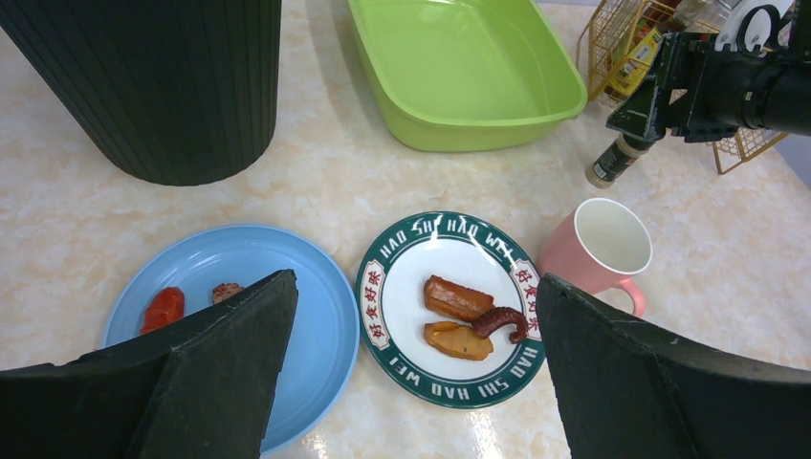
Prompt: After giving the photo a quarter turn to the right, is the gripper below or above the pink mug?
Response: above

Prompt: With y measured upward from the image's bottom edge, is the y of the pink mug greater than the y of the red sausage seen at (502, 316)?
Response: yes

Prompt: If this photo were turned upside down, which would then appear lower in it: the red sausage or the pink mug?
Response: the pink mug

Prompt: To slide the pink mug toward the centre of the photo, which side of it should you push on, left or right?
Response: right

